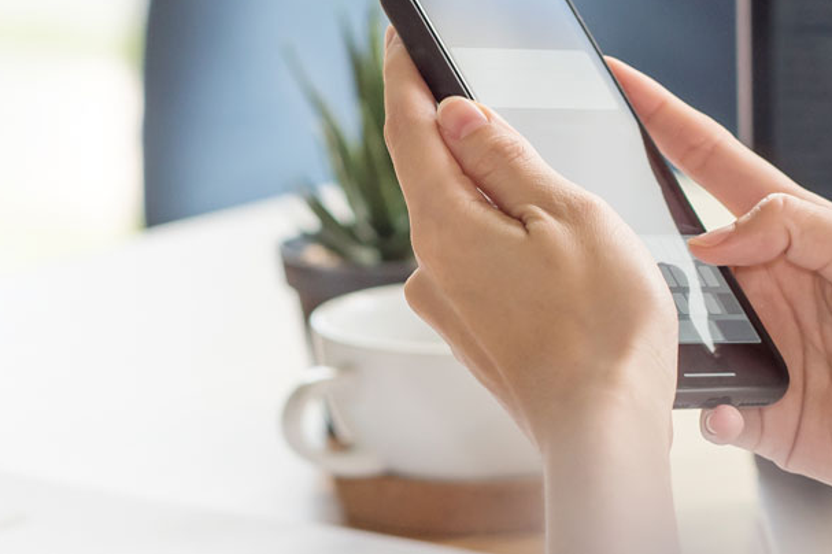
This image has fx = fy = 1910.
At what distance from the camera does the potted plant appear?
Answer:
88.1 centimetres
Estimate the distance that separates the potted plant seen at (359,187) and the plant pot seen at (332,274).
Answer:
5.9 centimetres
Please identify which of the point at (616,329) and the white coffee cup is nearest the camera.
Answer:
the point at (616,329)
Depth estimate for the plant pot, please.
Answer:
83.8 centimetres
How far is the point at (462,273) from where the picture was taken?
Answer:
62.5 centimetres
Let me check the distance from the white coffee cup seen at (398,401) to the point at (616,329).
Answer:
15.1 centimetres
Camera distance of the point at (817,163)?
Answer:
85.2 centimetres
